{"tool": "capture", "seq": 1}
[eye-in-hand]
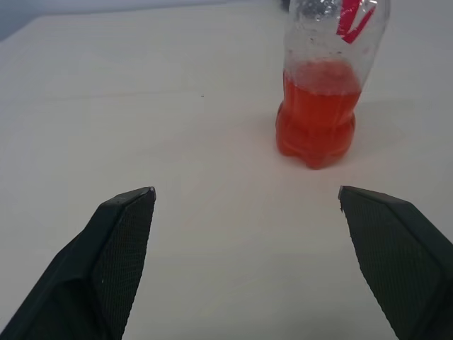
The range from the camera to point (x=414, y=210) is 7.3 centimetres.
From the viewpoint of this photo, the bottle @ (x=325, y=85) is 18.2 centimetres away.
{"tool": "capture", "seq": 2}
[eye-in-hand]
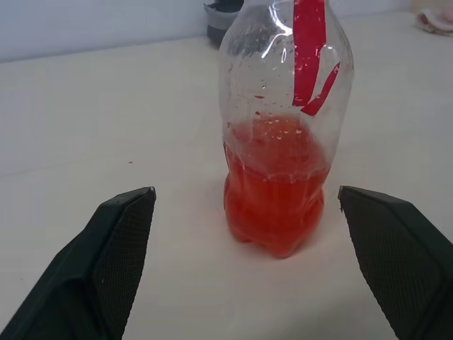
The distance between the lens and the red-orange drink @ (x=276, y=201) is 14.8 centimetres.
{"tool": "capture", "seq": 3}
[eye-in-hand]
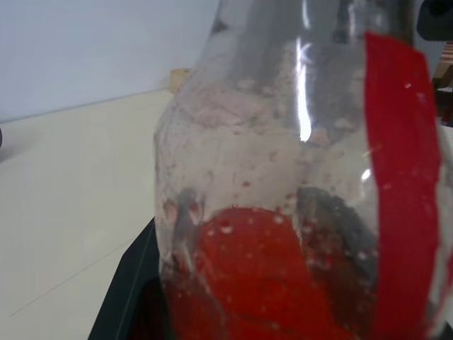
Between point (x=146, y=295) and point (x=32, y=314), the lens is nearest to point (x=146, y=295).
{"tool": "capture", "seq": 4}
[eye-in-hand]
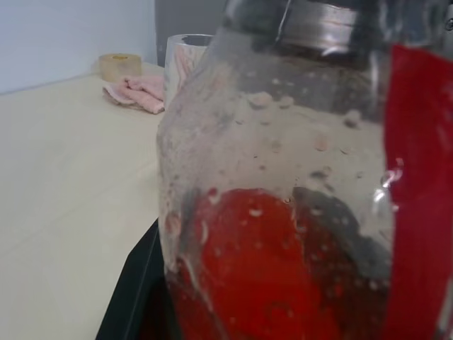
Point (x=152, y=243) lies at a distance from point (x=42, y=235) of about 25.7 centimetres.
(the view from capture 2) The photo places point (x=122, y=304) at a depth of 7.1 centimetres.
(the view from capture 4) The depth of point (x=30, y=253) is 25.1 centimetres.
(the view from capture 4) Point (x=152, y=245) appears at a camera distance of 7.3 centimetres.
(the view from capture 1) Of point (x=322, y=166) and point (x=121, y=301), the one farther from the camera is point (x=322, y=166).
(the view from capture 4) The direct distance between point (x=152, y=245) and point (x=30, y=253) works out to 24.7 centimetres.
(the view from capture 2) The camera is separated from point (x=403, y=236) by 6.8 centimetres.
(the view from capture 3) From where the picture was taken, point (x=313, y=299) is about 6.4 centimetres away.
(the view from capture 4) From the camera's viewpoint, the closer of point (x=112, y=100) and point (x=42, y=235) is point (x=42, y=235).
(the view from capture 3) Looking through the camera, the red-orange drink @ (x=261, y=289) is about 6.3 centimetres away.
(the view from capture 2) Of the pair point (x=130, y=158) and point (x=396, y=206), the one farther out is point (x=130, y=158).
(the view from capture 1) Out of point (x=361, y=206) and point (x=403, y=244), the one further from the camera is point (x=361, y=206).
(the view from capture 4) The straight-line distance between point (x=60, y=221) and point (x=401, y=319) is 30.6 centimetres.
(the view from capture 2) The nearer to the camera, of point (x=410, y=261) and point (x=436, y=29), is point (x=410, y=261).
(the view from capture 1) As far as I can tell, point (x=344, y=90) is 18.3 centimetres from the camera.
